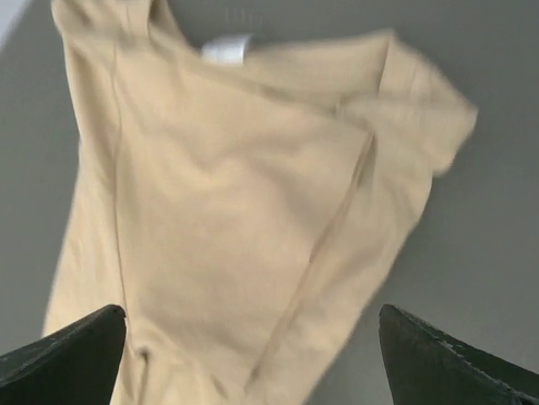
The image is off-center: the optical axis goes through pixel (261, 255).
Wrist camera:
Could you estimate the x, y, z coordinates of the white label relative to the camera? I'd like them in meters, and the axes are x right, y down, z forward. (-0.021, -0.122, 0.254)
